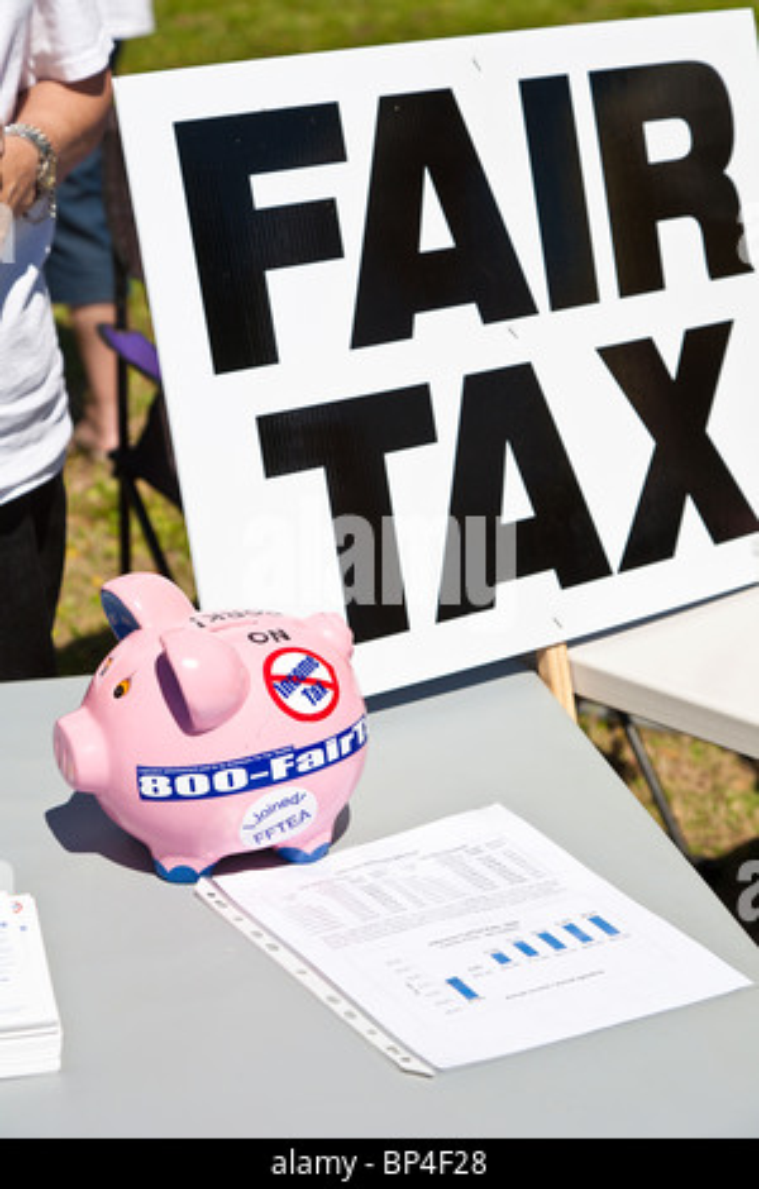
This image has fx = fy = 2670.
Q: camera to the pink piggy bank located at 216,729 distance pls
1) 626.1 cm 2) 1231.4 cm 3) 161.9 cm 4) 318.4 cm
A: 3
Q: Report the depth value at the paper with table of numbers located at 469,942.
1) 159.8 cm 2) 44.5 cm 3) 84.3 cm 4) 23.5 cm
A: 1
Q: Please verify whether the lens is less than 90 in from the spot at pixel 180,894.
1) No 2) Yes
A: 2
